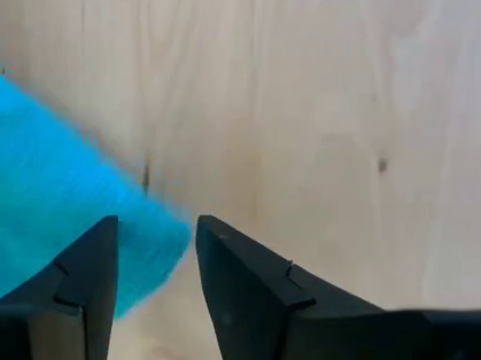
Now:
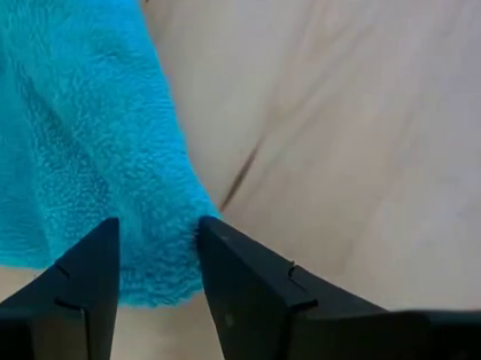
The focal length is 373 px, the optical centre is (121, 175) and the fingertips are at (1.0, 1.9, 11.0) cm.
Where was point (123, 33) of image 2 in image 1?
[2, 112]
